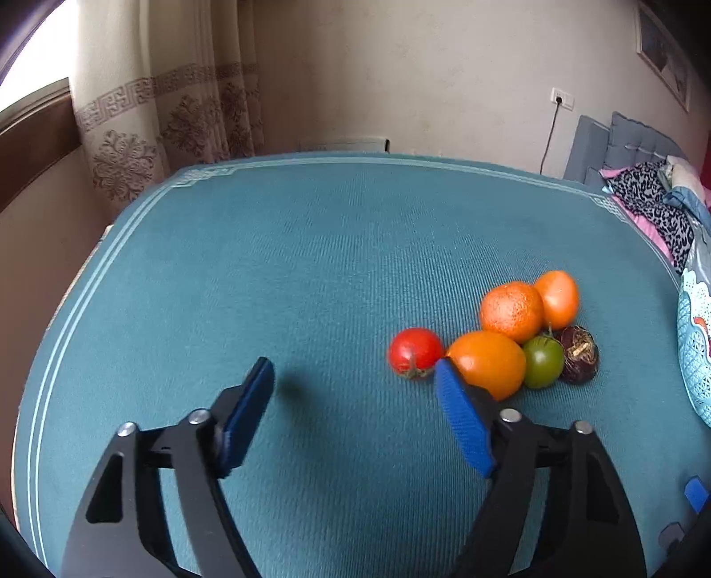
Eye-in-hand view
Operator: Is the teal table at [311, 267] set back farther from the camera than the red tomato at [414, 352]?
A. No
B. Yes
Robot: B
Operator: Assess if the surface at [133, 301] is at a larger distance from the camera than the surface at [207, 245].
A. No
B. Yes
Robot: A
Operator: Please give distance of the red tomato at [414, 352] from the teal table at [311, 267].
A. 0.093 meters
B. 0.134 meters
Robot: A
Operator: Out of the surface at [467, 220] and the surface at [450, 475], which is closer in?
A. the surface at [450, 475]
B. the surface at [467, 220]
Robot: A
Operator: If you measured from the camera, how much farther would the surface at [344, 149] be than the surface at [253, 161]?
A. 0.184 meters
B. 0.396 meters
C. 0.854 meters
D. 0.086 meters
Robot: C
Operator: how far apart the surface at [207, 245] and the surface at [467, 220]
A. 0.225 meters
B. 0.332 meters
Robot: A
